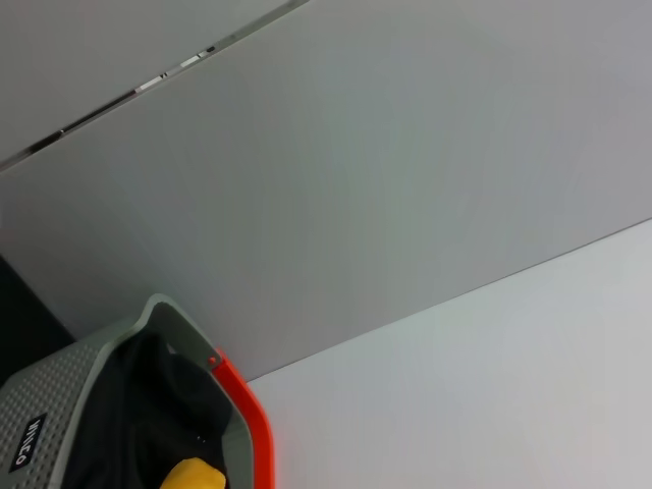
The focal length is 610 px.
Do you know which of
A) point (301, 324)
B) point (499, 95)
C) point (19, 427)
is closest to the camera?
point (19, 427)

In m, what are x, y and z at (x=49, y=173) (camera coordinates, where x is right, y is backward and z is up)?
(-0.312, -0.685, 0.081)

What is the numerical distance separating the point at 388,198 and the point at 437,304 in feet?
0.526

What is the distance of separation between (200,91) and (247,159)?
86 mm

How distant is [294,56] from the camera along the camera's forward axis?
624mm

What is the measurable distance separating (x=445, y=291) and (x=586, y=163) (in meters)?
0.217

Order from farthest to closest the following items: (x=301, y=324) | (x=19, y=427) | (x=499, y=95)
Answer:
(x=301, y=324) → (x=499, y=95) → (x=19, y=427)

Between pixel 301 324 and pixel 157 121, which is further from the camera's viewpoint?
pixel 301 324

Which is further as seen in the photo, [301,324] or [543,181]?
[301,324]

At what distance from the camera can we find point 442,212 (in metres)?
0.709

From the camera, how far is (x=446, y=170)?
683 mm

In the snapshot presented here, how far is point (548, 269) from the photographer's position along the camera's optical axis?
0.726 metres

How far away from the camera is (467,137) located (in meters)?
0.665

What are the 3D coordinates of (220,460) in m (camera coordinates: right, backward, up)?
(-0.122, -0.674, -0.232)

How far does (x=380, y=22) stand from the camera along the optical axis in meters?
0.609

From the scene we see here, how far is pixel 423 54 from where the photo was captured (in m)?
0.623

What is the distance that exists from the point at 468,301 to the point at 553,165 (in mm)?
187

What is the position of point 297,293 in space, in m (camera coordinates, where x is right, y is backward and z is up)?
(-0.043, -0.764, -0.058)

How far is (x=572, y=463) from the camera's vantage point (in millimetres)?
560

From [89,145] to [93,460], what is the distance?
0.343 meters

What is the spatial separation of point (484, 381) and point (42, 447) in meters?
0.428

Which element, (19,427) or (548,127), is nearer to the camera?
(19,427)

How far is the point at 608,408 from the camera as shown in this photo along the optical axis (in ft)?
1.898
